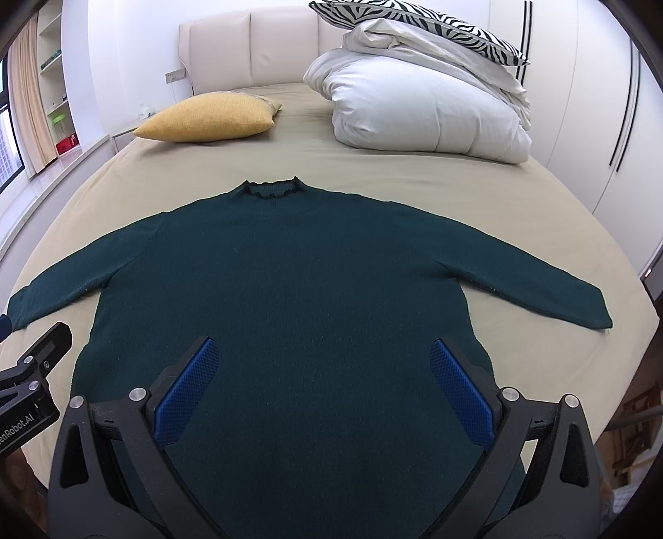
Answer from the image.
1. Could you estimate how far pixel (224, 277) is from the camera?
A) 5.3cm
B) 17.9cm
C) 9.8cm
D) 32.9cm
D
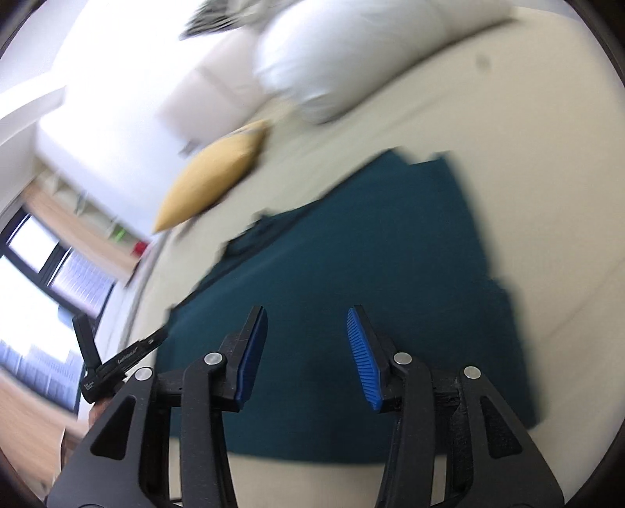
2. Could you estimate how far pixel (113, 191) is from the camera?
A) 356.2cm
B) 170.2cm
B
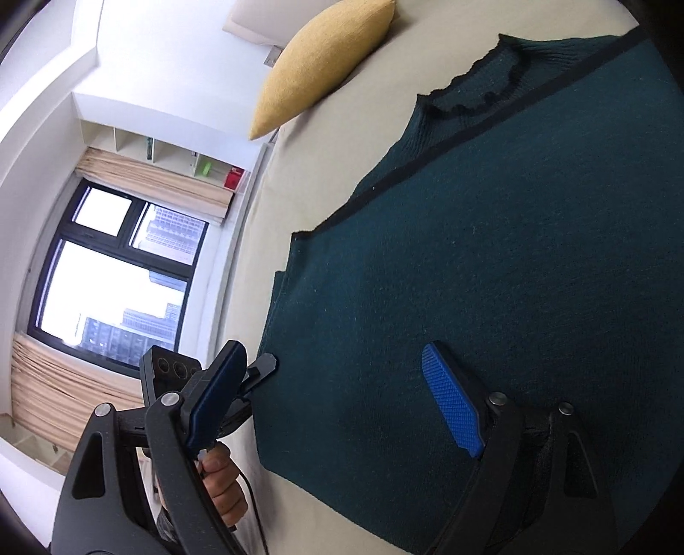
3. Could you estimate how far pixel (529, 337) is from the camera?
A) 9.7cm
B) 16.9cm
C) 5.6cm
A
